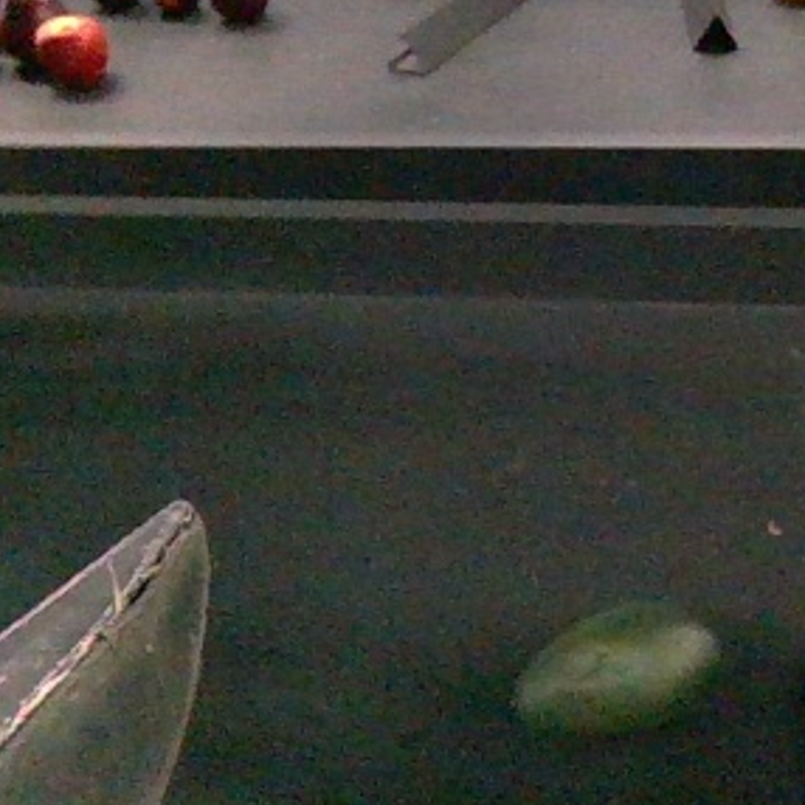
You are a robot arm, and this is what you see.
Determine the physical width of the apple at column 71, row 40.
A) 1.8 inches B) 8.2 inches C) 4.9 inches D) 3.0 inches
D
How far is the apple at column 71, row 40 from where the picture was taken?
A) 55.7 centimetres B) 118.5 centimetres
B
